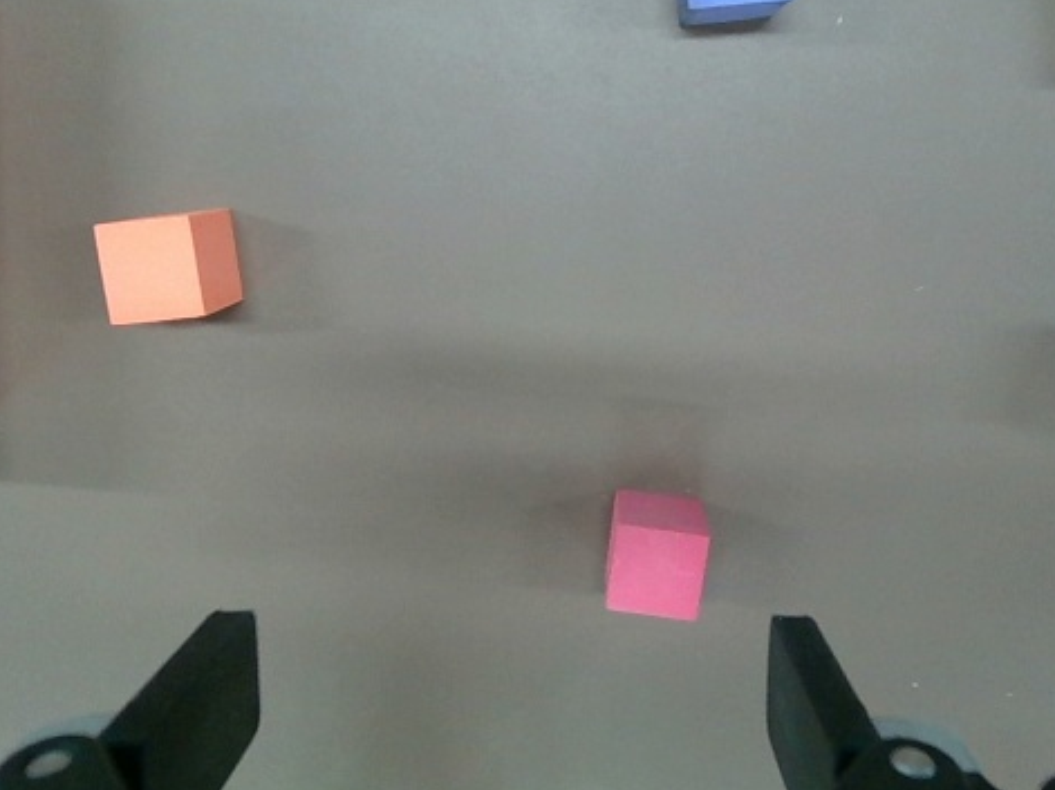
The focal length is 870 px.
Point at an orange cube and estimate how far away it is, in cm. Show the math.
Position in the image: (169, 265)
Endpoints: (163, 215), (176, 319)
Apparent size = √((176 - 163)² + (319 - 215)²) = 105 px
Actual size ≈ 6.3 cm
Depth = focal length · actual size / apparent size = 870 · 6.3 / 105 = 52.2 cm
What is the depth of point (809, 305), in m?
0.571
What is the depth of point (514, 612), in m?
0.618
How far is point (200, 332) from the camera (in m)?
0.592
